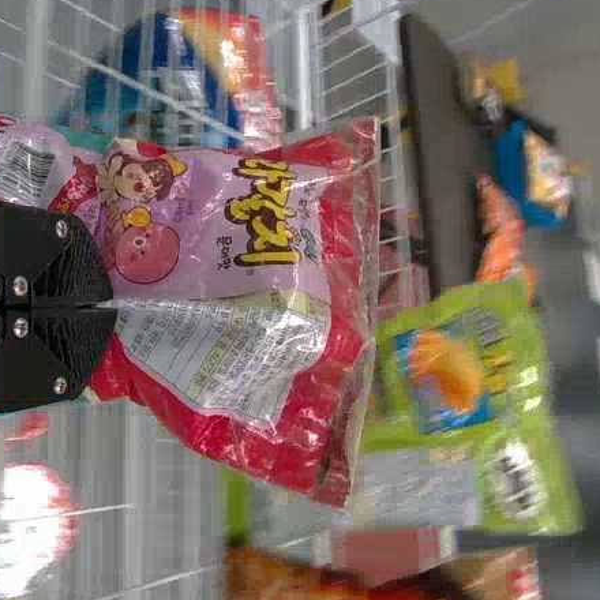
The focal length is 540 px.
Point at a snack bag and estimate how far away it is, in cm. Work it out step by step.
Pixel: (465, 437)
Edge pixels: (469, 285), (469, 525)
Apparent span = 525 - 285 = 240 px
True span: about 15.2 cm
Distance = focal length * true span / apparent span = 540 * 15.2 / 240 = 34.2 cm
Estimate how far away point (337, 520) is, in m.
0.336
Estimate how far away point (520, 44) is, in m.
1.578
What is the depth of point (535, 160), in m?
1.426
